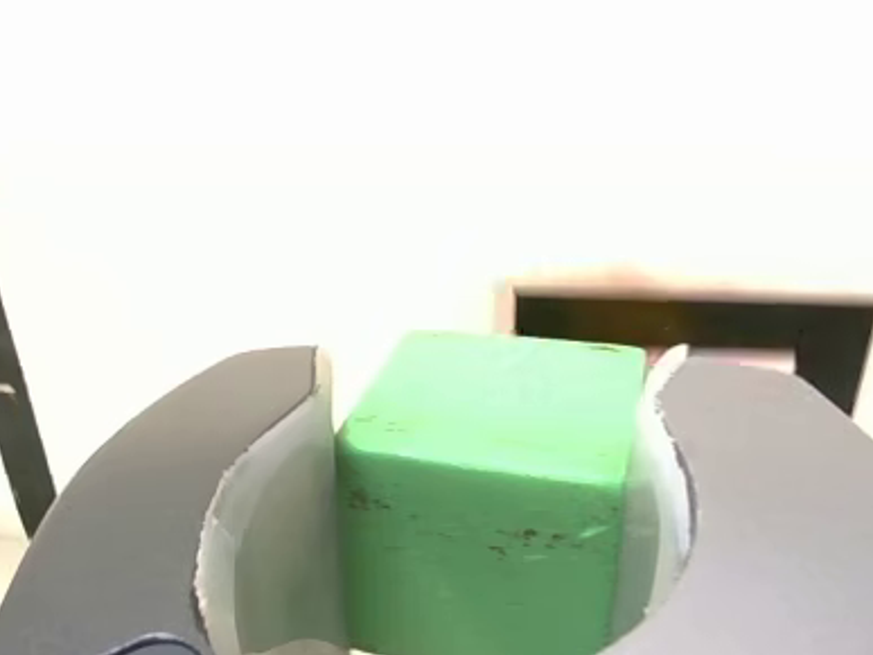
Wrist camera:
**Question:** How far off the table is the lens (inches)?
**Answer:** 9.8

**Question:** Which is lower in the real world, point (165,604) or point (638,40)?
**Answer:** point (638,40)

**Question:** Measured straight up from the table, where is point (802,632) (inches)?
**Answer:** 7.7

